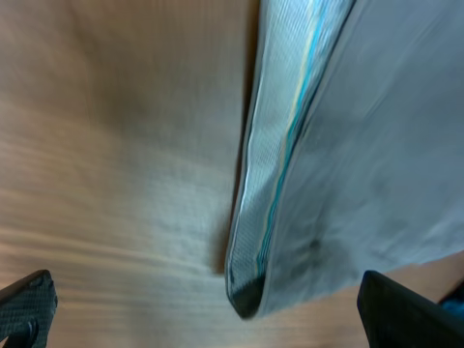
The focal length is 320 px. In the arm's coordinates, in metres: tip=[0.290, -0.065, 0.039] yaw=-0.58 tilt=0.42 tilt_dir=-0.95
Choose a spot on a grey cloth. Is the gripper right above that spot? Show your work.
Grey cloth: at (398, 194)
Spot straight below the gripper: (158, 184)
Offset right in the picture: about 0.175 m
Offset up in the picture: about -0.059 m
Picture right, in the arm's axes = (cos(yaw), sin(yaw)) = (cos(-0.58), sin(-0.58)) = (0.836, -0.548)
Picture up, in the arm's axes = (-sin(yaw), cos(yaw)) = (0.548, 0.836)
Move = offset right * picture right + offset up * picture up = 0.175 * (0.836, -0.548) + (-0.059) * (0.548, 0.836) = (0.114, -0.145) m
New position = tip + move = (0.290, -0.065) + (0.114, -0.145) = (0.404, -0.210) m
Length of the move = sqrt(0.114^2 + (-0.145)^2) = 0.184 m
Lined up (within 0.02 m)? 0.184 >= 0.02, so no
